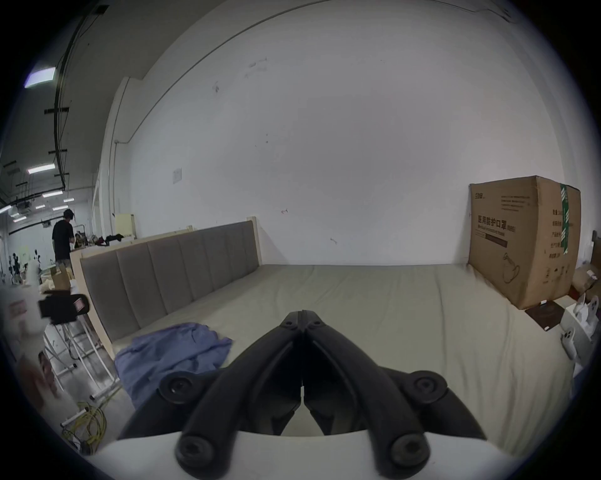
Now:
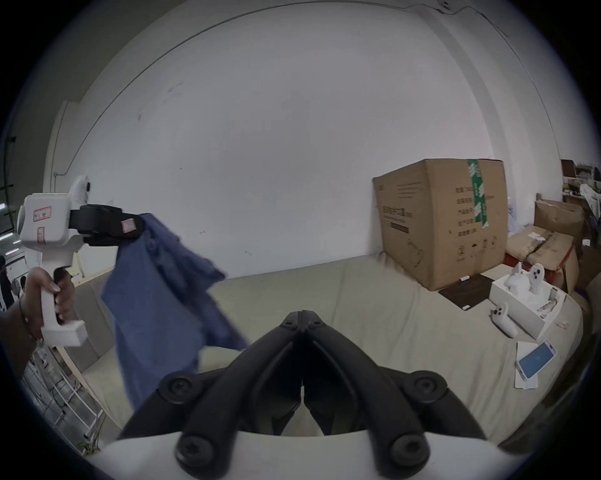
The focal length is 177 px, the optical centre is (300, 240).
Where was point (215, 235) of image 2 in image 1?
[298, 216]
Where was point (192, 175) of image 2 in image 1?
[279, 150]
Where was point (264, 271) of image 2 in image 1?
[346, 263]
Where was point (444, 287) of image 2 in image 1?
[529, 307]
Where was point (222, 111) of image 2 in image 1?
[316, 88]
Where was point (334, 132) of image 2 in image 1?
[436, 130]
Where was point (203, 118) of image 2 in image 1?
[295, 94]
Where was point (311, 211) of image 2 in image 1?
[409, 207]
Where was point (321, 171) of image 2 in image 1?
[423, 167]
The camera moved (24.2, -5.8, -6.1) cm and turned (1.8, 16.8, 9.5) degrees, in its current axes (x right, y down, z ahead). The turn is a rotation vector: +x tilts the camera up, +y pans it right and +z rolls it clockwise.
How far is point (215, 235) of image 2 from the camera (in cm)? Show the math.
Same point in image 1: (298, 216)
Lens distortion: too large to triangulate
Estimated depth ≈ 121.3 cm
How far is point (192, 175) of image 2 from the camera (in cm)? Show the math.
Same point in image 1: (279, 150)
Lens distortion: too large to triangulate
Estimated depth ≈ 113.5 cm
